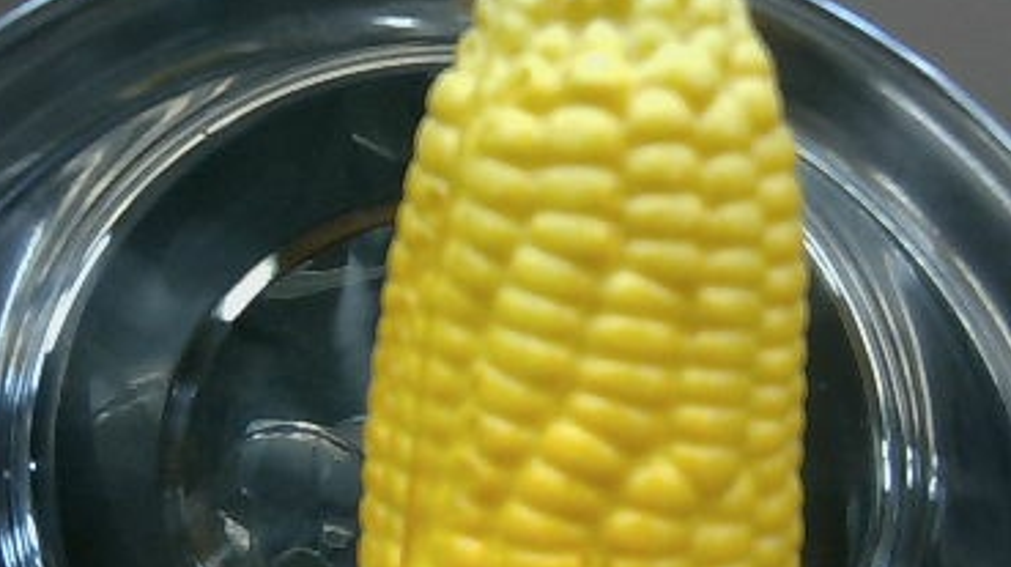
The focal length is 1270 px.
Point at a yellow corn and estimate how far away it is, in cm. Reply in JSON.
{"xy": [587, 431], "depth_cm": 11.5}
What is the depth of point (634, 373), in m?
0.114
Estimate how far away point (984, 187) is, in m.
0.180
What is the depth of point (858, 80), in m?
0.177
